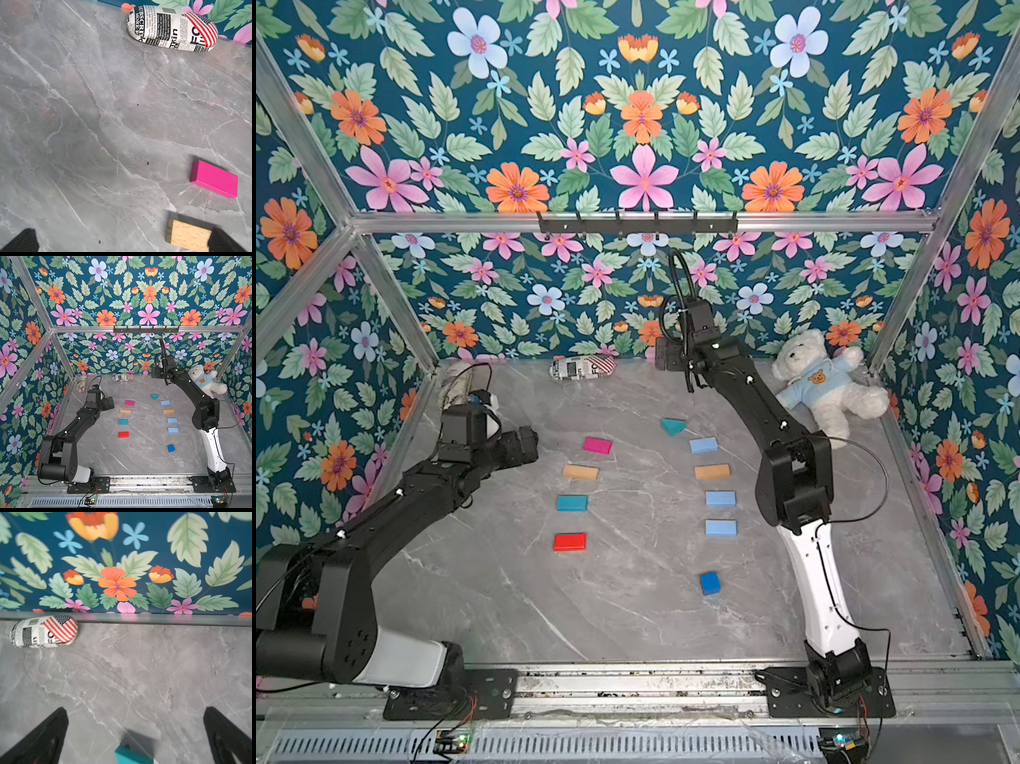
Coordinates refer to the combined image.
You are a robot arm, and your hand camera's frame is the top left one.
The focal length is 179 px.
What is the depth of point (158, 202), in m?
0.23
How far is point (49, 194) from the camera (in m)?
0.20
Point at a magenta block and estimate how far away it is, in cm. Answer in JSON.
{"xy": [214, 178], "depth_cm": 23.5}
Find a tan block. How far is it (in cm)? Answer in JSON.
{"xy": [190, 236], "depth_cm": 20.5}
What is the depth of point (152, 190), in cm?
22.8
